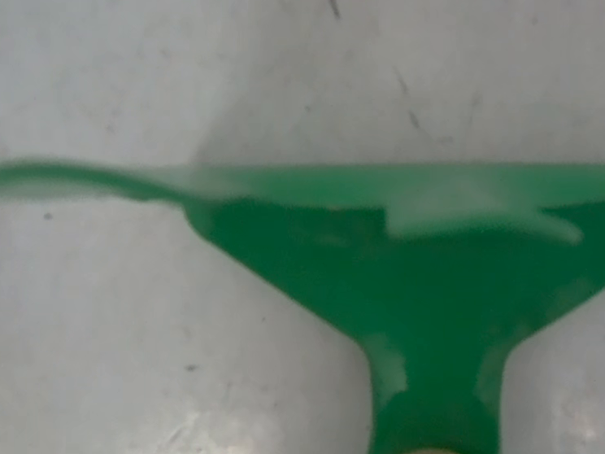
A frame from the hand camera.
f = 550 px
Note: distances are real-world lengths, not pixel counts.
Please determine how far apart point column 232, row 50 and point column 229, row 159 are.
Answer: 1.3 centimeters
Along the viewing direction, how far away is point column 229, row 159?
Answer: 7.8 centimeters
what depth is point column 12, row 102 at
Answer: 8.2 centimeters
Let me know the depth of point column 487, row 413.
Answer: 7.1 centimeters
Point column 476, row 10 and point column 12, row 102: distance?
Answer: 6.0 centimeters
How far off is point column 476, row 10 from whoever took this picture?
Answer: 6.8 centimeters
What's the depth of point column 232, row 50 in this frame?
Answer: 7.5 centimeters
